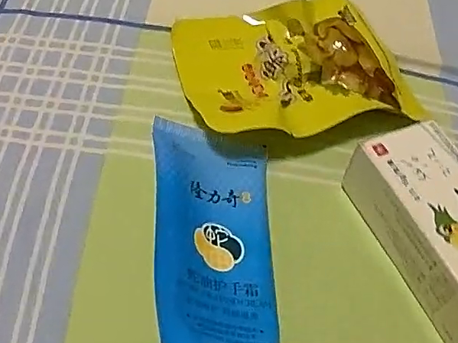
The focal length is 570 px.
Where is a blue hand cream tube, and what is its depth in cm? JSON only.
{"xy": [216, 305], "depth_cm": 16.3}
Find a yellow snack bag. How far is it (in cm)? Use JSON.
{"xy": [297, 66], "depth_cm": 23.0}
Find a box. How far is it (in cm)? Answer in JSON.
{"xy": [449, 239], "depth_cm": 18.1}
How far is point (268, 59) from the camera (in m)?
0.237
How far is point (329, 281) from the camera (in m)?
0.197
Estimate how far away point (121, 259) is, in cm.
19.2
